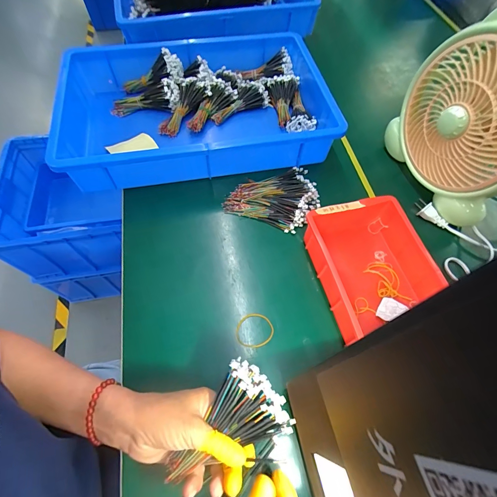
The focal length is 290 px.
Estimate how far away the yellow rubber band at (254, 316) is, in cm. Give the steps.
Edge pixels: (235, 331), (274, 331)
True size ≈ 5.0 cm
Apparent size = 274 - 235 = 39 px
Depth = focal length · true size / apparent size = 290 · 5.0 / 39 = 37.2 cm
